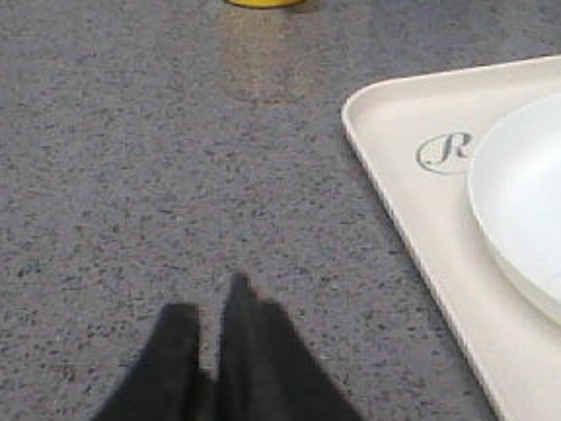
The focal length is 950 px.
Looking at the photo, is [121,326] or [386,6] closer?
[121,326]

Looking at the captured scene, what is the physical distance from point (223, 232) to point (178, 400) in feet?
1.01

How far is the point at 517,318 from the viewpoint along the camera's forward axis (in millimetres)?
351

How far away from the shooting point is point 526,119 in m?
0.43

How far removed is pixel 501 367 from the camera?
333 millimetres

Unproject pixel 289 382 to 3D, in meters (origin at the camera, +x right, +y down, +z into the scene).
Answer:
(0.001, 0.017, 0.096)

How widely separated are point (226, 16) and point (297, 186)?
0.624 ft

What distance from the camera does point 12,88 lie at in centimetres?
50.7

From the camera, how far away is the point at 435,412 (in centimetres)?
31.9

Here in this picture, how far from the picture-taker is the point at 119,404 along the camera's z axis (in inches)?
3.61

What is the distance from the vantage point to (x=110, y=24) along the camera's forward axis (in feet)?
1.88

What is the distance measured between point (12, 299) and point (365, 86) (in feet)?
0.73

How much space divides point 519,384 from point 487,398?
0.040 feet

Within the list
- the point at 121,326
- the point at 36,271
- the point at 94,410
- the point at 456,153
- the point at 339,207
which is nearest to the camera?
the point at 94,410

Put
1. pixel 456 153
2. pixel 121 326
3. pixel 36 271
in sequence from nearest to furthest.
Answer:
pixel 121 326
pixel 36 271
pixel 456 153

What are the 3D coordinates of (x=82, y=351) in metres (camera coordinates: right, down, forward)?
(-0.071, 0.051, 0.343)

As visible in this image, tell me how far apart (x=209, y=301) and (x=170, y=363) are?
26.3 centimetres

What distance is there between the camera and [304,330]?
35.1cm

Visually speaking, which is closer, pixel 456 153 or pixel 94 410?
pixel 94 410

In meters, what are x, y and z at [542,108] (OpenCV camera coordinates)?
(0.118, -0.046, 0.436)

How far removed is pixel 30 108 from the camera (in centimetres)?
48.9

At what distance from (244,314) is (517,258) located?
278 mm

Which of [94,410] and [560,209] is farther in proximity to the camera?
[560,209]
